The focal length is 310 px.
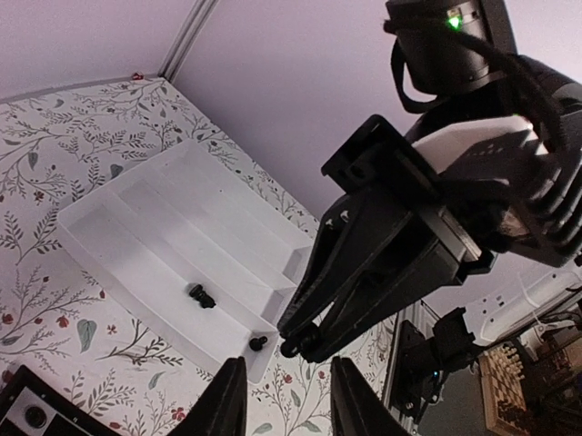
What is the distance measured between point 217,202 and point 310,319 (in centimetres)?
35.3

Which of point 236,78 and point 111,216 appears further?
point 236,78

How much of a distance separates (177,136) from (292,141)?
23.5 centimetres

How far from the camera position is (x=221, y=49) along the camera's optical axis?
59.7cm

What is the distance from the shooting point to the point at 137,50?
51.7 cm

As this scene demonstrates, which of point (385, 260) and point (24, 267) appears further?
point (24, 267)

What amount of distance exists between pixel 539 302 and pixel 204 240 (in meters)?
0.46

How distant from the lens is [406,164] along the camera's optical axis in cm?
13.2

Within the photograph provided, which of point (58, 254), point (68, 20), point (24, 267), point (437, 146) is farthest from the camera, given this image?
point (68, 20)

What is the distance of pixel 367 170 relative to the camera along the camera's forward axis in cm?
13.5

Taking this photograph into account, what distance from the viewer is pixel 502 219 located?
86 mm

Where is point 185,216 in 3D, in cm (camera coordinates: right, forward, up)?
(-13.8, 40.3, -0.4)

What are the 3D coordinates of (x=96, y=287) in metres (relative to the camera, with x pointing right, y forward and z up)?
(-0.194, 0.268, -0.075)

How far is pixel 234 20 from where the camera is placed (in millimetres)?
561

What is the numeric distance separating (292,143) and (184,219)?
0.31 m

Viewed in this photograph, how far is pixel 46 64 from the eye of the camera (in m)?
0.35

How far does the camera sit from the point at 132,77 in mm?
546
